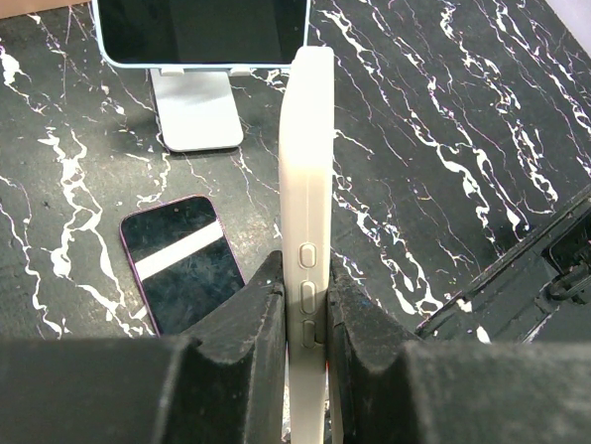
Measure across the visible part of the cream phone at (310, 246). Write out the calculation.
Actual size ≈ 1.1 cm
Opposite edges: (283, 246), (329, 247)
Size in the image = sqrt((329 - 283)^2 + (247 - 246)^2) = 46 px
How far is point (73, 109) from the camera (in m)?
0.334
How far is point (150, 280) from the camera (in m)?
0.304
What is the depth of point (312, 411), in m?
0.124
